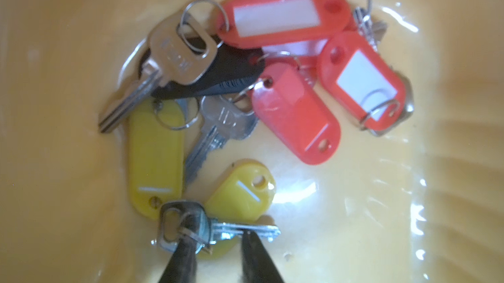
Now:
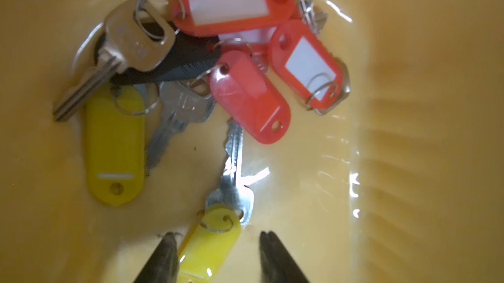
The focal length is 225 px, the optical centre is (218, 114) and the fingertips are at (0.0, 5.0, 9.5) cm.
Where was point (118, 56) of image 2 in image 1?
[161, 70]
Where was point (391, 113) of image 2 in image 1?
[467, 138]
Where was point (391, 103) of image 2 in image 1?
[467, 127]
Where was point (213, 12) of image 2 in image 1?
[259, 23]
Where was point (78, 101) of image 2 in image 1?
[121, 114]
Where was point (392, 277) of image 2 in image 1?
out of view
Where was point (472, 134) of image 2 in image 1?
out of view
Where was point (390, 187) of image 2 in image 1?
[467, 228]
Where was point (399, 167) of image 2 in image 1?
[482, 206]
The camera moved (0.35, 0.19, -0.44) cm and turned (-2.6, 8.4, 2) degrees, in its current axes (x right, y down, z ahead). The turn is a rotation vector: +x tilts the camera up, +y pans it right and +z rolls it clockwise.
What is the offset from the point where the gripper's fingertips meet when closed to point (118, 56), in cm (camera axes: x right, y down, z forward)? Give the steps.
In image 1: (161, 70)
Lens distortion: small
With the camera's turn undone = (161, 70) rotated by (2.6, -8.4, -2) degrees = (122, 59)
Disparity in x = 122 − 118 = 4 px, too small to triangulate
Estimated depth ≈ 8.4 cm
Right of the camera ≈ -3.8 cm
Down from the camera ≈ -2.0 cm
Offset = (right, down, depth) − fingertips = (-3.8, -2.0, 8.4) − (0.0, 5.0, 9.5) = (-3.8, -7.0, -1.1) cm
If I closed now, would that point be between the fingertips? no
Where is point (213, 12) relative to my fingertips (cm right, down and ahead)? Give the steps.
In image 1: (259, 23)
Lens distortion: small
With the camera's turn undone = (259, 23) rotated by (2.6, -8.4, -2) degrees = (223, 12)
Disparity in x = 223 − 213 = 10 px
Pixels from centre = 223 − 218 = 5 px
Depth = (focal length × move right − pixels from centre × move ahead) ÷ disparity = (225 × 0.35 − 5 × (-0.44)) ÷ 10 = (78.75 − (-2.2)) ÷ 10 = 80.95 ÷ 10 = 8.1 cm
Right of the camera ≈ -0.2 cm
Down from the camera ≈ -3.5 cm
Offset = (right, down, depth) − fingertips = (-0.2, -3.5, 8.1) − (0.0, 5.0, 9.5) = (-0.2, -8.5, -1.4) cm
If I closed now, would that point be between the fingertips? no
